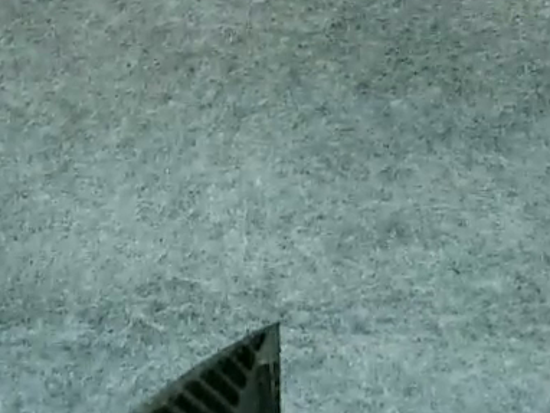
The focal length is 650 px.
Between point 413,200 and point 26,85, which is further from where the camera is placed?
point 26,85

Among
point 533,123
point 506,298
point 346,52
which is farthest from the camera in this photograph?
point 346,52

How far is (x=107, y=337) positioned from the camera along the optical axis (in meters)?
0.205

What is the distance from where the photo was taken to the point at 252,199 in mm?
220

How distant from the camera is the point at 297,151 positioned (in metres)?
0.226

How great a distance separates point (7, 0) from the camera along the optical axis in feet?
0.908

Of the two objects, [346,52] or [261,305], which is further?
[346,52]

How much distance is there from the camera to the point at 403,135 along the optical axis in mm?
224

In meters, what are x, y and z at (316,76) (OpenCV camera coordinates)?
(0.015, -0.047, 0.240)

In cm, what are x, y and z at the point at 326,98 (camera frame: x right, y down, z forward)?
(1.8, -3.8, 23.5)

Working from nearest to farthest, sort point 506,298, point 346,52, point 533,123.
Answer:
point 506,298
point 533,123
point 346,52

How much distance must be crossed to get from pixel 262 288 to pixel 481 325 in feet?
0.223

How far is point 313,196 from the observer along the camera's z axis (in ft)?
0.713

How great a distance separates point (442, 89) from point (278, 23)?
68mm

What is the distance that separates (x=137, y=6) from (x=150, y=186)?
0.082 meters

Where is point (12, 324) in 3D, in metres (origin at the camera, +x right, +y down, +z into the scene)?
(-0.084, 0.038, 0.211)

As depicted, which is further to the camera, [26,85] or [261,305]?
[26,85]

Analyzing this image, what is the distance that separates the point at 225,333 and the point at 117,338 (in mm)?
34

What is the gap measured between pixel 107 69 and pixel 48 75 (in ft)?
0.074

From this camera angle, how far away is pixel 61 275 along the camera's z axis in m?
0.216

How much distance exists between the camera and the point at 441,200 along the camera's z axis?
0.211 metres

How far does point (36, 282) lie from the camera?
0.710 feet
